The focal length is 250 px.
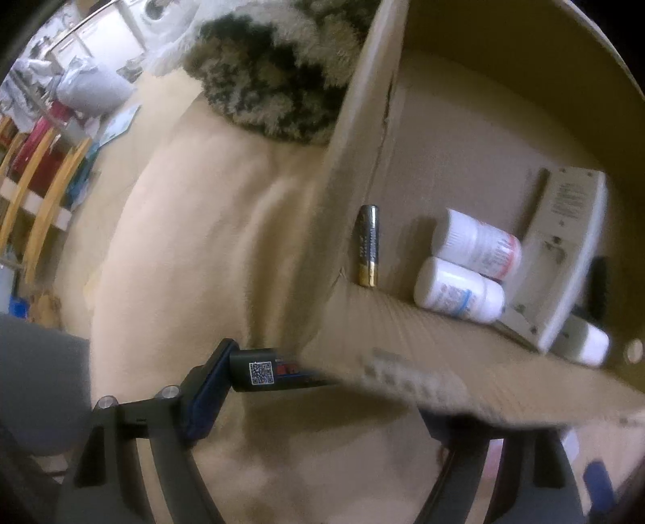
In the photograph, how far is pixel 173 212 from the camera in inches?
5.73

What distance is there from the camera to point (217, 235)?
13.8cm

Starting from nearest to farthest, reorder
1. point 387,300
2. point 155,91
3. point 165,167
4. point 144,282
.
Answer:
point 387,300 < point 144,282 < point 165,167 < point 155,91

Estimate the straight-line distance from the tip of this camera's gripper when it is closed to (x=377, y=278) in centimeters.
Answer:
4.5

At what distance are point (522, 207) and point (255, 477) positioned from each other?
0.763ft

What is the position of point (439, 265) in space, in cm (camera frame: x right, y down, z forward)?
(5.7, -0.4, 10.9)

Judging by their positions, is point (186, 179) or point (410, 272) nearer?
point (410, 272)

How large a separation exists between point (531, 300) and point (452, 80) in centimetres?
15.9

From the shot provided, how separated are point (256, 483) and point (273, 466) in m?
0.019

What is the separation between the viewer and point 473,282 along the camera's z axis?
105mm

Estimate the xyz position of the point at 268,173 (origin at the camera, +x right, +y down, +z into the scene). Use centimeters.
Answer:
(-3.3, -6.4, 14.8)

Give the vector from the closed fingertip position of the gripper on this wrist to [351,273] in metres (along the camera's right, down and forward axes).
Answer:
(0.017, -0.035, 0.001)

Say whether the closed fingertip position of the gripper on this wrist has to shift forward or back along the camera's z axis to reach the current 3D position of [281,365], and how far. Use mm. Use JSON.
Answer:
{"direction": "back", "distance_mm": 34}

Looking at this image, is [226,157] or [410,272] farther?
[226,157]

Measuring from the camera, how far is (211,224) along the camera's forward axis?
140 millimetres

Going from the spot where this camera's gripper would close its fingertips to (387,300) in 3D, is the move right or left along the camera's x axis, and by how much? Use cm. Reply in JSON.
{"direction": "right", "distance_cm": 3.2}

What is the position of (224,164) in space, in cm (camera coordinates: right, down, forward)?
(-6.6, -7.6, 15.2)

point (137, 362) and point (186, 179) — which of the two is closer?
point (137, 362)

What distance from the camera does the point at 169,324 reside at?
0.416 ft

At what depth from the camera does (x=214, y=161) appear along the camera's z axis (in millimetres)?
154

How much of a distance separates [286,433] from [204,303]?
8.4 centimetres

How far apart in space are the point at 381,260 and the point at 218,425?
131mm

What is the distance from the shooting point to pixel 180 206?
146 millimetres

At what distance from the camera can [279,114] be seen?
0.143 metres

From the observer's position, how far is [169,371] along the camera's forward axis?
0.120 metres

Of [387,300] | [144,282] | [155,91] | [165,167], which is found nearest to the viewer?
[387,300]

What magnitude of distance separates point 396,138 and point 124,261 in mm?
202
